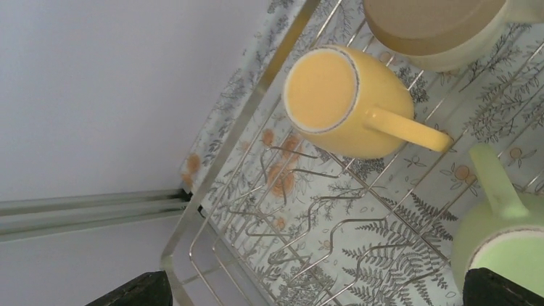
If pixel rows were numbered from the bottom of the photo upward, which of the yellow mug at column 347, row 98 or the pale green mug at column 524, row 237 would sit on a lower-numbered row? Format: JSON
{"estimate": "the pale green mug"}
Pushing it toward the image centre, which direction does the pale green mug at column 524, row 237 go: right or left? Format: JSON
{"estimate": "left"}
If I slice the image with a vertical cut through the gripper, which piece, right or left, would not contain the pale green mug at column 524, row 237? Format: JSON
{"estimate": "left"}
